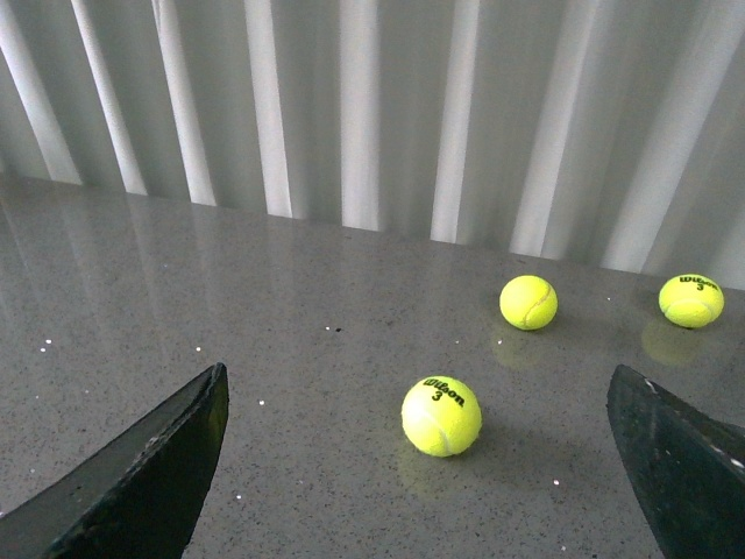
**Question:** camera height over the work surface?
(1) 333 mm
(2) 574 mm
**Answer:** (1)

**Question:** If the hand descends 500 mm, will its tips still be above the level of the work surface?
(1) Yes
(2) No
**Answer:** (2)

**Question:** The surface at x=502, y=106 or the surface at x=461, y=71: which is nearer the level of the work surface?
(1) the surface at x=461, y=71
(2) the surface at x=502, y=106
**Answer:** (2)

